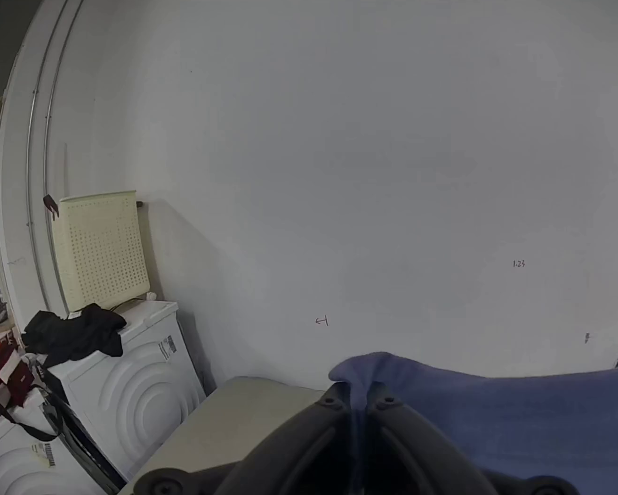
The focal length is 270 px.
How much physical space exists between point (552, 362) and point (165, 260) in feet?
5.35

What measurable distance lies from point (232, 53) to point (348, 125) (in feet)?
1.87

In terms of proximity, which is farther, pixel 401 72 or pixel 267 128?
pixel 267 128

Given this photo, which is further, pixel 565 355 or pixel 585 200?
pixel 565 355

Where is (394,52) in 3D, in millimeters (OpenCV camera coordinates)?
(221, -596, 644)

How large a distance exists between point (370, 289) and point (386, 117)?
0.52 metres

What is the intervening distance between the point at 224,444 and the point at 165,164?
1077 millimetres

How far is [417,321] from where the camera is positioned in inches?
30.05

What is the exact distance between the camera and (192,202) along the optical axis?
39.87 inches

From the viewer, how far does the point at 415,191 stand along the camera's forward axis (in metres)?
0.70

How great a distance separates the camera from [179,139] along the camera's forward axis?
3.246ft

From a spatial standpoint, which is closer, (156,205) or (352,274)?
(352,274)

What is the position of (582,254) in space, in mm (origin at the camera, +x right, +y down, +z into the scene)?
(827, -5, 519)

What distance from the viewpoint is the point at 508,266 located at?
0.63m

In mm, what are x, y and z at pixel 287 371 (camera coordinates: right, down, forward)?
(-101, 489, 993)

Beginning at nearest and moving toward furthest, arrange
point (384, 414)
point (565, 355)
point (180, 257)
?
point (384, 414) < point (565, 355) < point (180, 257)

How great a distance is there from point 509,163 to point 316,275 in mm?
688

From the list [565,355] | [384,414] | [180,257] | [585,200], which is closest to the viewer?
[384,414]

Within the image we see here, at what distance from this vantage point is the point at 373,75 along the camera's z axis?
0.68 meters

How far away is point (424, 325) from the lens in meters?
0.76

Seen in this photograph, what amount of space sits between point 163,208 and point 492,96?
4.208 ft

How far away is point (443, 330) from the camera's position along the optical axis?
2.412 feet

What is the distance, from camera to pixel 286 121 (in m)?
0.81
